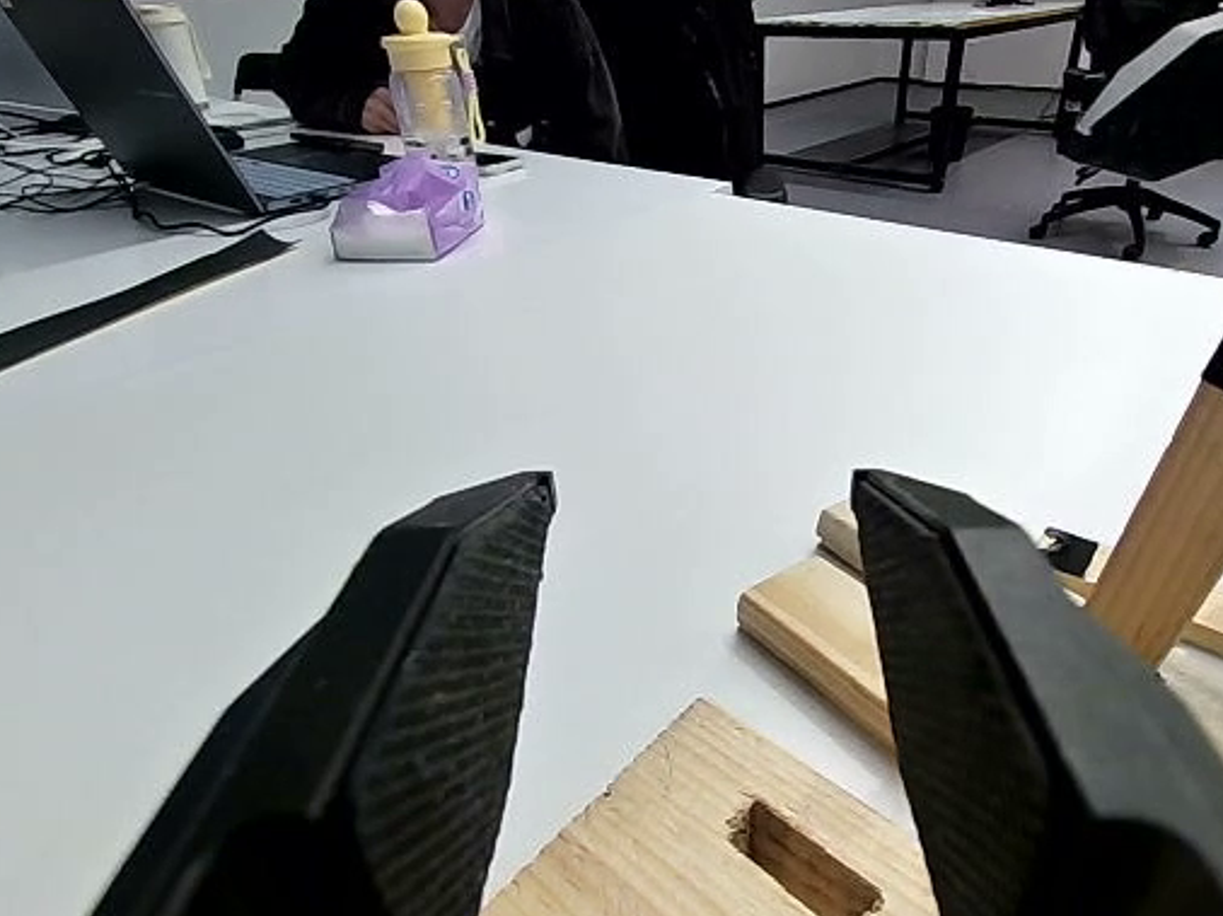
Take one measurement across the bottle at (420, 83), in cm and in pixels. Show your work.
Actual size ≈ 8.7 cm
Endpoints: (391, 89), (472, 75)
Apparent size = √((472 - 391)² + (89 - 75)²) = 82 px
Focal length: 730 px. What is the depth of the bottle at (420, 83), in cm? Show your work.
Depth = focal length · actual size / apparent size = 730 · 8.7 / 82 = 77.5 cm
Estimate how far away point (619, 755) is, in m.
0.23
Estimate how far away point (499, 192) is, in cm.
81.9
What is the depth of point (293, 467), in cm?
36.7
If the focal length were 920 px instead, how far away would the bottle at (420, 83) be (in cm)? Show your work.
Depth = focal length · actual size / apparent size = 920 · 8.7 / 82 = 97.6 cm
